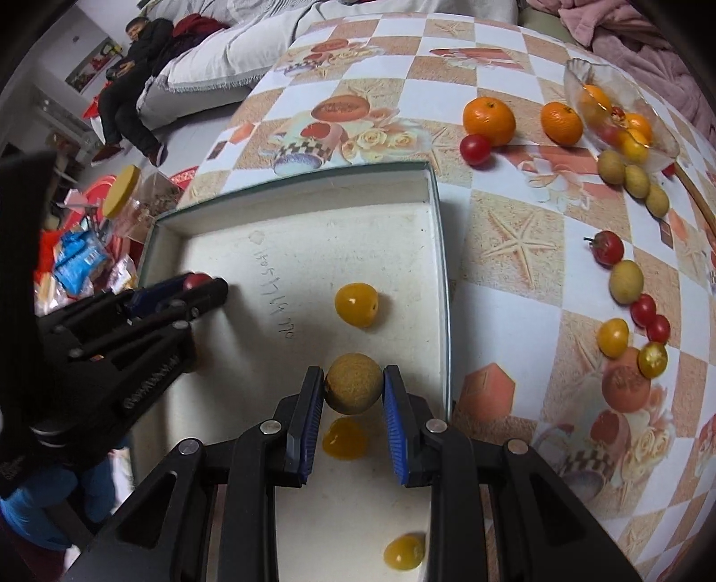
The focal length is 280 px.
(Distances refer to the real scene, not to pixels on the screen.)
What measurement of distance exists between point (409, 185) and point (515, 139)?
10.6 centimetres

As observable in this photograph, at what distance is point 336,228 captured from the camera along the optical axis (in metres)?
0.164

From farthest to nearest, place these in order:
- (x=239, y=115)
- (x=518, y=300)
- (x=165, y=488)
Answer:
(x=239, y=115) → (x=518, y=300) → (x=165, y=488)

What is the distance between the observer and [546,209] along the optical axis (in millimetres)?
135

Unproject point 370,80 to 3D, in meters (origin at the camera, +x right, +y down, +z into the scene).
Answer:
(0.018, -0.216, 0.198)

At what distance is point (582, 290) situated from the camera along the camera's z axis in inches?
4.71

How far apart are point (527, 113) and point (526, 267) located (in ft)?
0.488

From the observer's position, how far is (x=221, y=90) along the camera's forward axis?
2.688 feet

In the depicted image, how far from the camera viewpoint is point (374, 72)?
0.200 m

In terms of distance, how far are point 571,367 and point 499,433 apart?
0.055m

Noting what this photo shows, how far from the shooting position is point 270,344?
155mm

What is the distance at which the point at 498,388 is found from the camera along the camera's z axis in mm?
124

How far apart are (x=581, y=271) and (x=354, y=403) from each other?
0.151 m

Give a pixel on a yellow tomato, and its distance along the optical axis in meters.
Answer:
(357, 305), 0.131 meters

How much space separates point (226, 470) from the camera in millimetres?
60

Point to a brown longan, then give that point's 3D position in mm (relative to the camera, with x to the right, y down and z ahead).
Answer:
(353,389), at (1, 33, 104)

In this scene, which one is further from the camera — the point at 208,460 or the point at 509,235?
the point at 509,235

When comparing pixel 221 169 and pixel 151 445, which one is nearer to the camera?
pixel 151 445

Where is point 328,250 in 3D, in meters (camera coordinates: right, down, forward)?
(-0.014, -0.033, 0.161)
